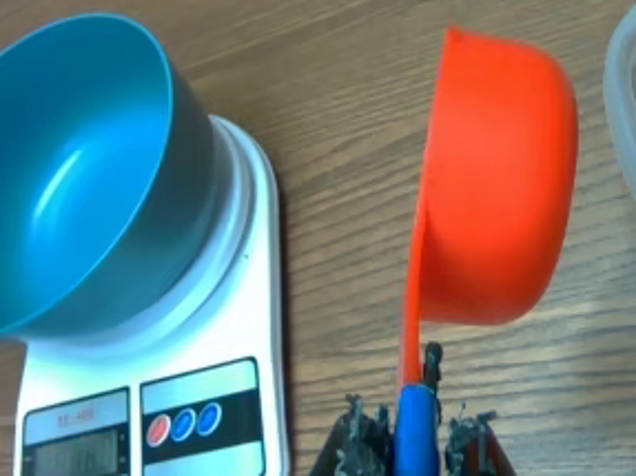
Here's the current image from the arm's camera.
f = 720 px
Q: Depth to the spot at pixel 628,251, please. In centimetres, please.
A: About 30.1cm
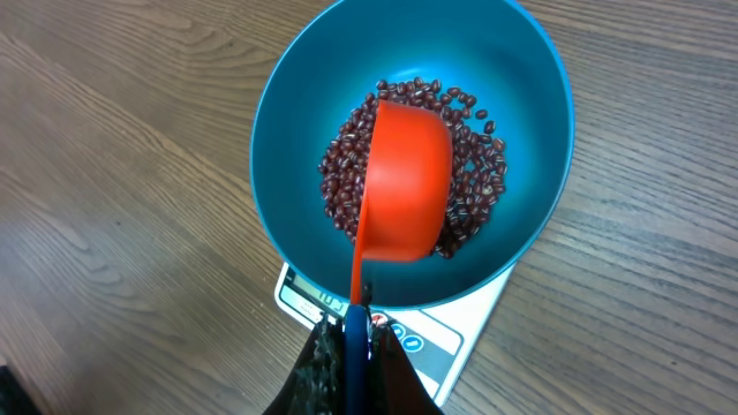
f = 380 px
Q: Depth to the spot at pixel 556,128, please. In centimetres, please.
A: About 16.6cm
